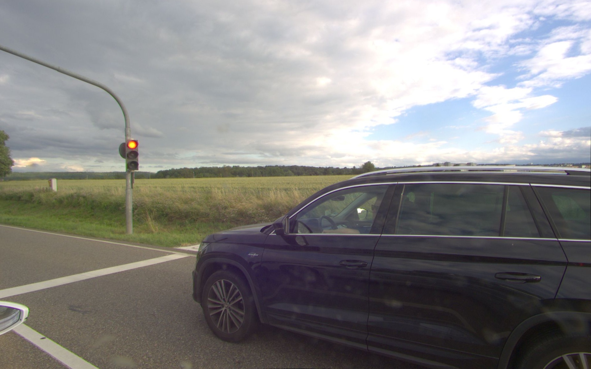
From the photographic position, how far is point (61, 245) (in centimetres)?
871

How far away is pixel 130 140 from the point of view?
11.2 metres

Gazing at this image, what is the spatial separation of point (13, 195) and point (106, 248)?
29.9 meters

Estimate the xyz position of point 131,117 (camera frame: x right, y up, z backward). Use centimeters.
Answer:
(-634, 267, -1164)

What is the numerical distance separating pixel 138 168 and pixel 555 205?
12.4 meters

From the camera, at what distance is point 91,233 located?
36.3 ft

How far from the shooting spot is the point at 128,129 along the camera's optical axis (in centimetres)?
1149

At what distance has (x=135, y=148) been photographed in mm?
11407

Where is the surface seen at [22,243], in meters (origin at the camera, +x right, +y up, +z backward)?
(-8.15, -1.53, -9.00)

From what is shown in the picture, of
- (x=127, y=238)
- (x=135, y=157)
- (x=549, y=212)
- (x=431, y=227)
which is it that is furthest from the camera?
(x=135, y=157)

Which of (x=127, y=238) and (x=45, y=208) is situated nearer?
(x=127, y=238)

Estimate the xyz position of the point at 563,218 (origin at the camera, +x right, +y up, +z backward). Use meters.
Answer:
(1.59, -0.16, -1.80)

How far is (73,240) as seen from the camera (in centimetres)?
960

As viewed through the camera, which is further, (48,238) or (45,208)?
(45,208)

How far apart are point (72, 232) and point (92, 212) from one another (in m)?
8.57

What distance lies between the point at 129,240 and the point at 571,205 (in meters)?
10.5

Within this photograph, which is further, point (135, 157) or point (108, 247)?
point (135, 157)

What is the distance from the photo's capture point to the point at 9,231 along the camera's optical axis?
1198cm

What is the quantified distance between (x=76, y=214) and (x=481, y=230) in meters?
23.3

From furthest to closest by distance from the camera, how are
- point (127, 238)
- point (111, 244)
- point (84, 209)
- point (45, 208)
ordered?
point (45, 208) → point (84, 209) → point (127, 238) → point (111, 244)

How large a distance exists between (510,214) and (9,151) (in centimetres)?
4976

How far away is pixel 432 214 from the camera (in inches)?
92.8

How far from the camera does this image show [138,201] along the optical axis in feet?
55.6
